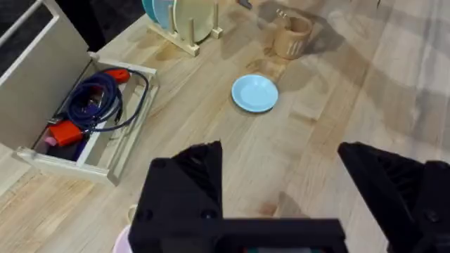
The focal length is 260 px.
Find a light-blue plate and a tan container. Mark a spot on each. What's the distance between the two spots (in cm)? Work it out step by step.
Light-blue plate: at (254, 90), depth ≈ 44.6 cm
Tan container: at (291, 39), depth ≈ 46.3 cm
Offset across the image ≈ 11.8 cm
Depth offset = 46.3 - 44.6 = 1.7 cm
Straight-line distance = √(offset across the image² + depth offset²) = √(11.8² + 1.7²) = 11.9 cm
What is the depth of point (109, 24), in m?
1.640
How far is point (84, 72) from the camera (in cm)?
39.3
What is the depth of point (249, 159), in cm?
38.1
